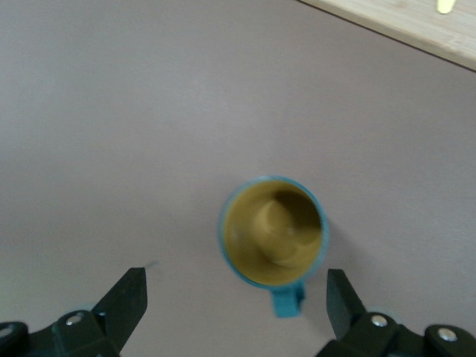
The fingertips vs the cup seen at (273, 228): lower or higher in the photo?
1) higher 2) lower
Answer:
2
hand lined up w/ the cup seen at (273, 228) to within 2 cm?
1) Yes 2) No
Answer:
2
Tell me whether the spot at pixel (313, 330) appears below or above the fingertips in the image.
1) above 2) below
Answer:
2
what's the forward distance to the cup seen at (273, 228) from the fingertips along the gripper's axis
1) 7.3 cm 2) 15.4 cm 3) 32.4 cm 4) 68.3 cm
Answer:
2
